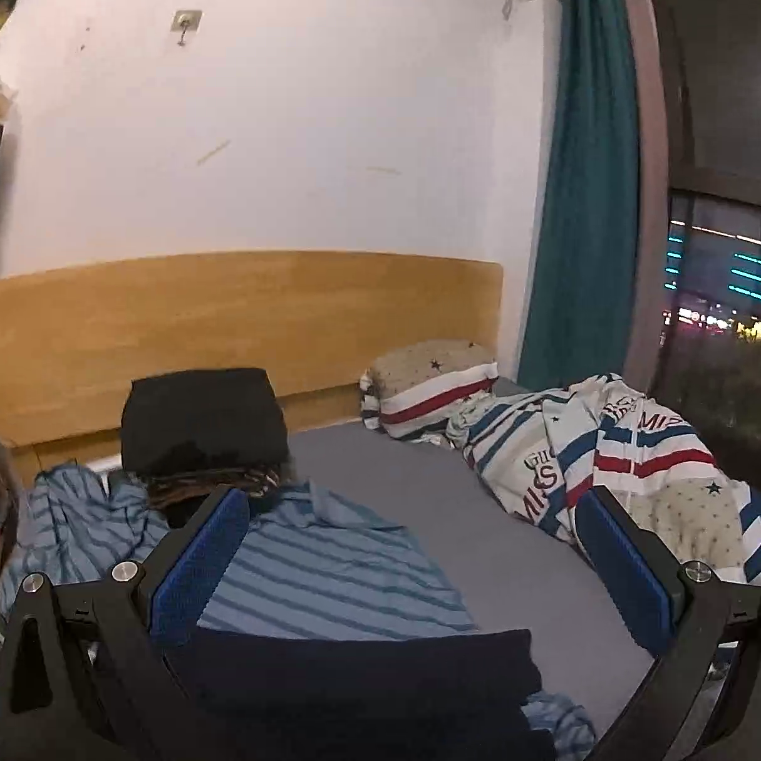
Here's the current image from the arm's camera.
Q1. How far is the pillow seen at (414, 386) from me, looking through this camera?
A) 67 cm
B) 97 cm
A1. B) 97 cm

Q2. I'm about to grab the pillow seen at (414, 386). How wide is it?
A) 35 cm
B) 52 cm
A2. A) 35 cm

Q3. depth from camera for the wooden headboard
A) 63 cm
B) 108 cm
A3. A) 63 cm

